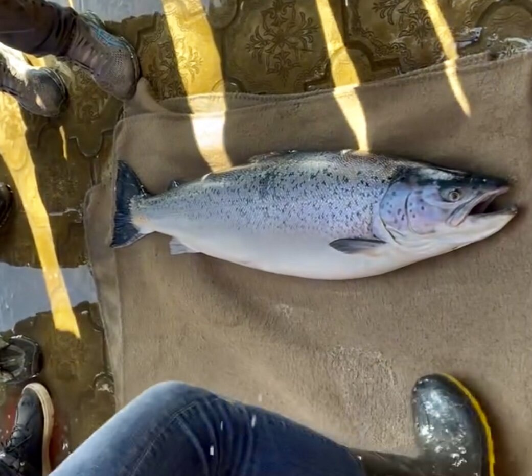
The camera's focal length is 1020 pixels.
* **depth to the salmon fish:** 199 centimeters
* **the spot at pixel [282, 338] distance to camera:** 218 centimeters
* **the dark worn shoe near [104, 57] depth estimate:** 234 centimeters
